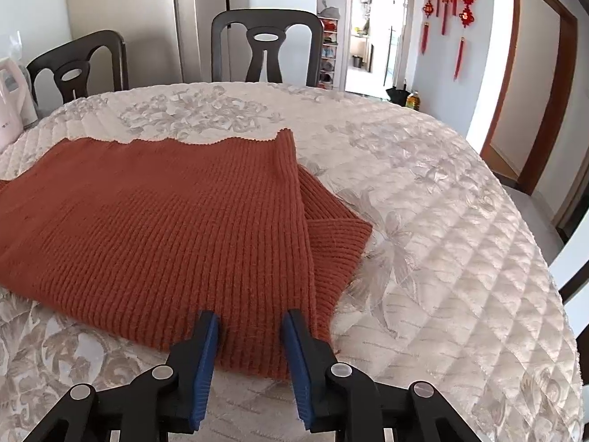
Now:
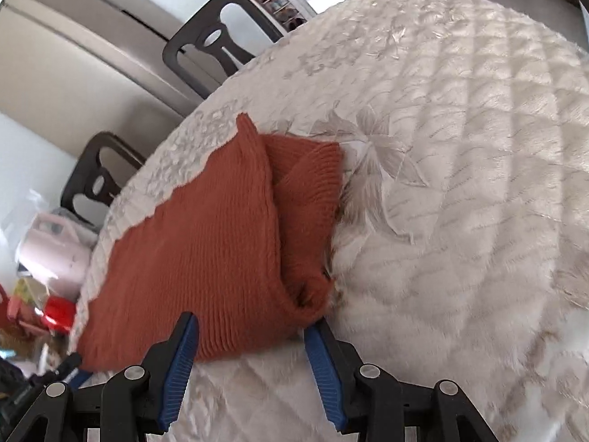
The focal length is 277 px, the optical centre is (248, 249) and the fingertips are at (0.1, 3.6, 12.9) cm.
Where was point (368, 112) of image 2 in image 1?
[397, 218]
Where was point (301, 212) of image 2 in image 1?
[323, 264]
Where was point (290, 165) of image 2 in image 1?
[321, 215]
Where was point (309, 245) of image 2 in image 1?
[324, 299]
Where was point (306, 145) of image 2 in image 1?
[340, 208]
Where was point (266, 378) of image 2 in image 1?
[221, 394]
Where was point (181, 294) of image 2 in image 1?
[149, 262]
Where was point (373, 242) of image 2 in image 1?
[369, 323]
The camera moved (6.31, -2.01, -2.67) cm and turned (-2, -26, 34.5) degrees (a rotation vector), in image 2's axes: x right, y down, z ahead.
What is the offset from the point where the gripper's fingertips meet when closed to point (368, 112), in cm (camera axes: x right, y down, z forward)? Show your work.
Match in image 1: (397, 218)
Lens distortion: large, but it has little effect on this depth
With the camera's turn undone = (397, 218) rotated by (2, 26, -34.5) degrees = (544, 29)
Shift in x = 544 - 368 = 176 px
Pixels from centre = 544 - 248 = 296 px
Depth = (focal length · move right - pixels from centre · move ahead) / shift = (277 · 6.31 - 296 · (-2.67)) / 176 = (1747.87 - (-790.32)) / 176 = 2538.19 / 176 = 14.4 cm
Right of the camera ≈ 7.4 cm
Down from the camera ≈ -8.5 cm
From the fingertips = (right, down, depth) - fingertips = (7.4, -8.5, 14.4) - (0.1, 3.6, 12.9) = (7.3, -12.1, 1.5) cm
Between the fingers? no
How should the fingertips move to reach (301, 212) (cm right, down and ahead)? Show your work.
Match in image 1: (323, 264)
Lens distortion: small
With the camera's turn undone = (323, 264) rotated by (2, 26, -34.5) degrees = (471, 156)
Shift in x = 471 - 301 = 170 px
Pixels from centre = 471 - 248 = 223 px
Depth = (focal length · move right - pixels from centre · move ahead) / shift = (277 · 6.31 - 223 · (-2.67)) / 170 = (1747.87 - (-595.41)) / 170 = 2343.28 / 170 = 13.8 cm
Right of the camera = (x - centre x) · depth / focal length = (301 - 248) · 13.8 / 277 = 2.6 cm
Down from the camera = (y - centre y) · depth / focal length = (212 - 249) · 13.8 / 277 = -1.8 cm
From the fingertips = (right, down, depth) - fingertips = (2.6, -1.8, 13.8) - (0.1, 3.6, 12.9) = (2.5, -5.4, 0.9) cm
Between the fingers? no
